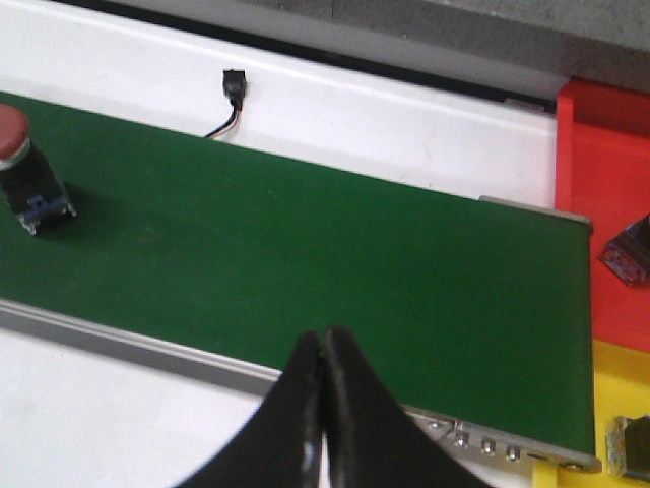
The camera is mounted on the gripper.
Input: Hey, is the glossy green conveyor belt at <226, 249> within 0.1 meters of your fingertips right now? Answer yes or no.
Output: No.
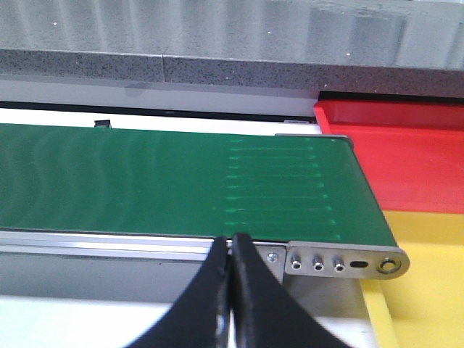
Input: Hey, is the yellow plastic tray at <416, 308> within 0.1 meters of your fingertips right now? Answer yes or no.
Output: No.
